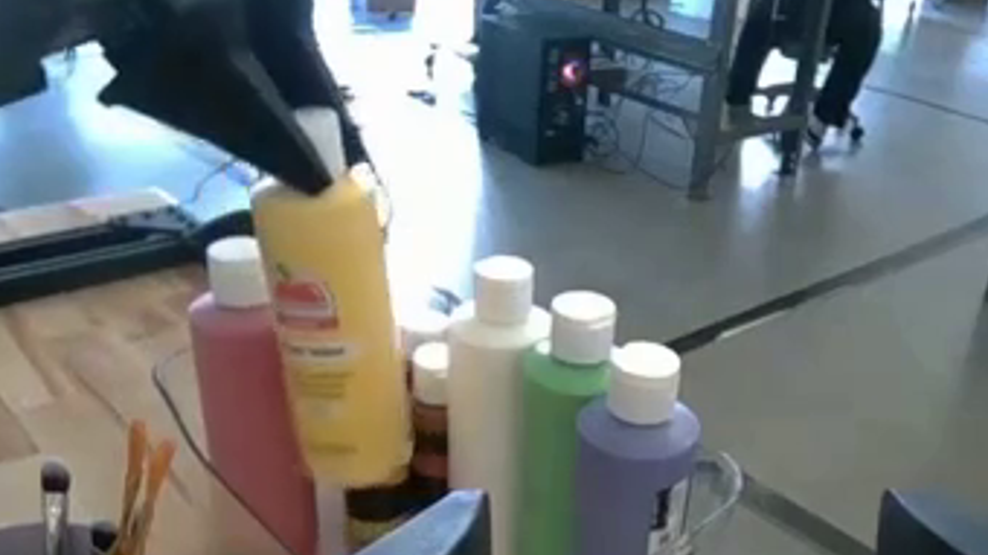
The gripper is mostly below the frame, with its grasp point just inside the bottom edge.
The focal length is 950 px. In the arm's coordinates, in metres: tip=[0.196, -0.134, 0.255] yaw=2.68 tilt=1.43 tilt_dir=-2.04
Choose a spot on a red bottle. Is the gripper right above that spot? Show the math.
Red bottle: at (231, 315)
Where the gripper would land: below the image
Gap right in the image ≈ -0.177 m
Gap up in the image ≈ 0.294 m
Image right, in the arm's axes = (cos(yaw), sin(yaw)) = (cos(2.68), sin(2.68)) = (-0.895, 0.445)
Image up, in the arm's axes = (-sin(yaw), cos(yaw)) = (-0.445, -0.895)
Move = gap right × image right + gap up × image up = -0.177 × (-0.895, 0.445) + 0.294 × (-0.445, -0.895) = (0.028, -0.342) m
Target = tip + move = (0.196, -0.134) + (0.028, -0.342) = (0.224, -0.476) m
Distance to move = √(0.028² + (-0.342)²) = 0.343 m
Lined up (within 0.02 m)? 0.343 ≥ 0.02, so no
